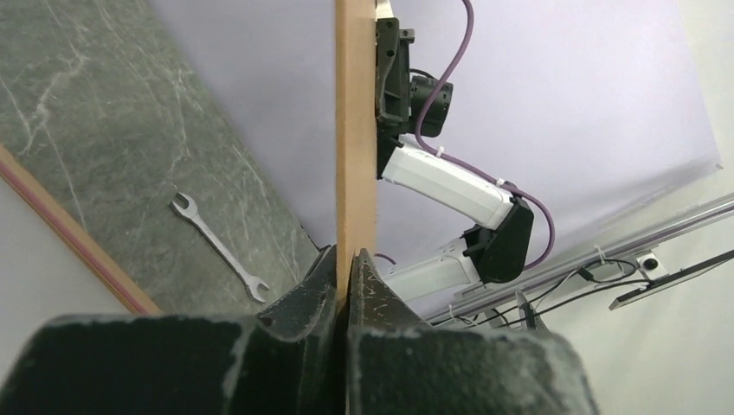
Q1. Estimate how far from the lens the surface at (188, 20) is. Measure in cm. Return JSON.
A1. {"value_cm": 80.1}

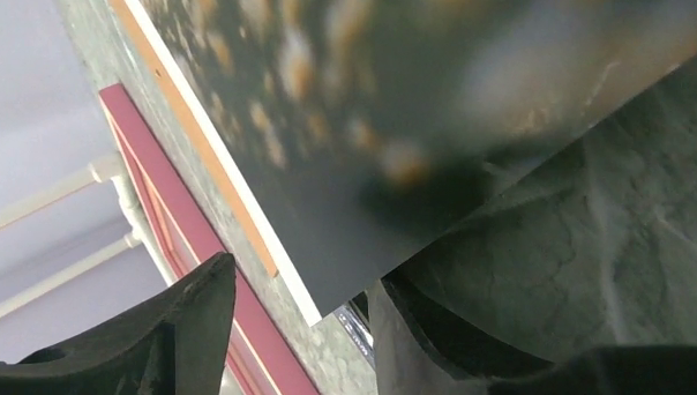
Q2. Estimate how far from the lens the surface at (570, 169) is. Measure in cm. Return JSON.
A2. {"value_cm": 7.9}

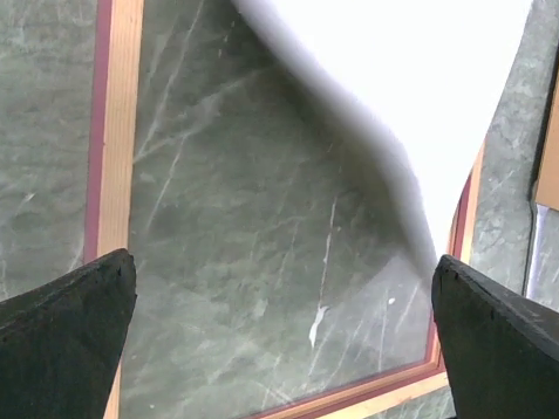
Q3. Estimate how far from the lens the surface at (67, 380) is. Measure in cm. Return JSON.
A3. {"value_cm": 10.8}

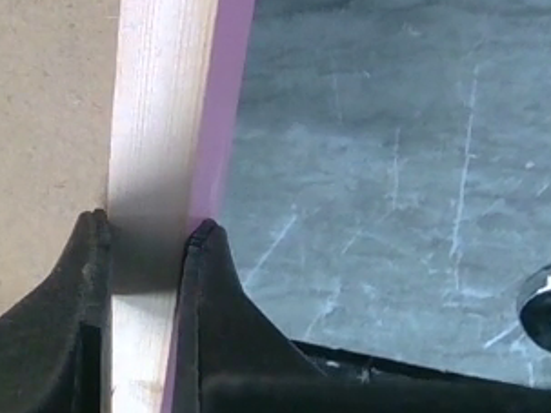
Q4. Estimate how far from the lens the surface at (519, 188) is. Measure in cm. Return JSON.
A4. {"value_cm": 27.7}

